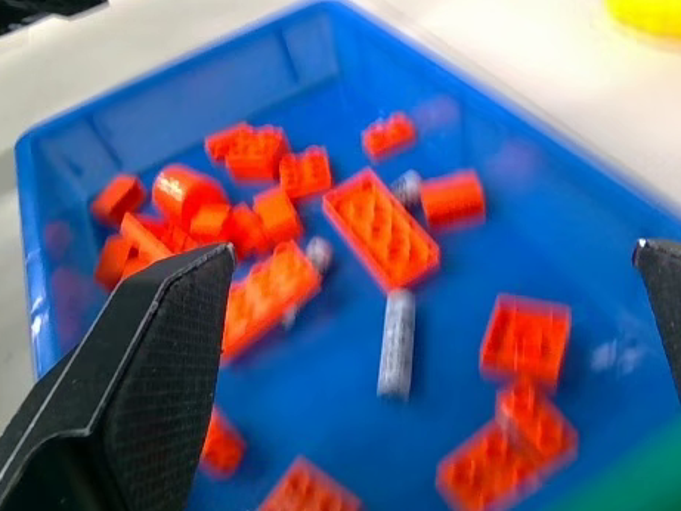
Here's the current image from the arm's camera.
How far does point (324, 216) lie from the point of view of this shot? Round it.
31 centimeters.

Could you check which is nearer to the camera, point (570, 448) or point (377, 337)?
Point (570, 448).

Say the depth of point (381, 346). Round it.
25 centimeters.

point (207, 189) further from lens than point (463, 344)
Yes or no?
Yes.

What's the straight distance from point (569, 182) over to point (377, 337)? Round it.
10 centimeters.

